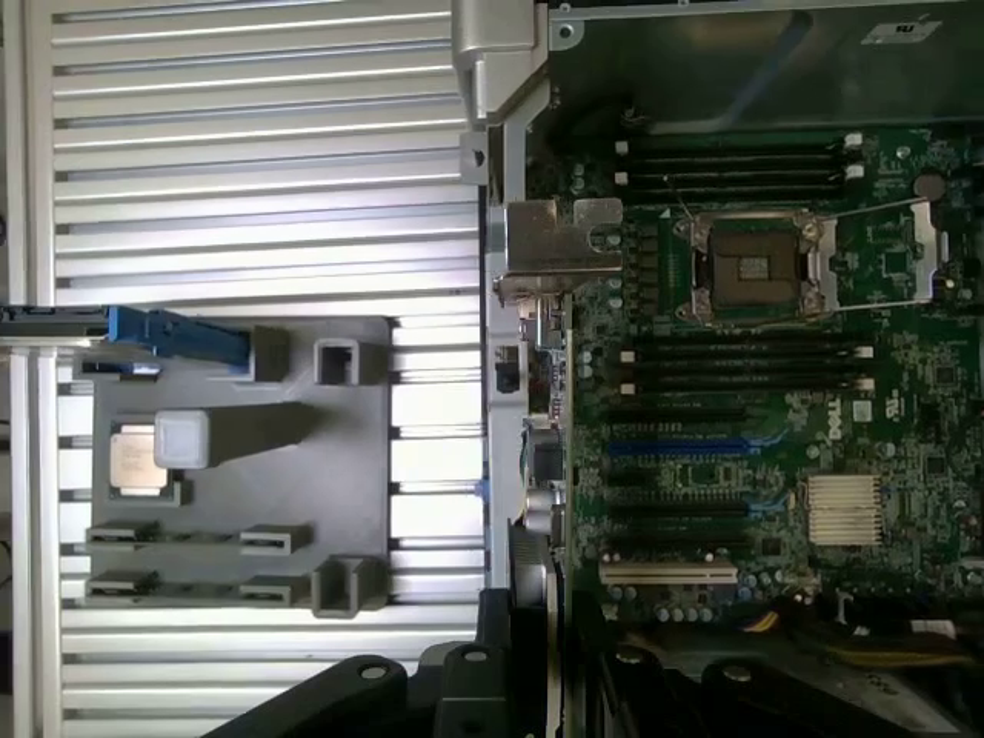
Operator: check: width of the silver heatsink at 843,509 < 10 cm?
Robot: Yes.
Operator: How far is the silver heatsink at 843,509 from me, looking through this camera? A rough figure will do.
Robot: The silver heatsink at 843,509 sits about 38 cm away.
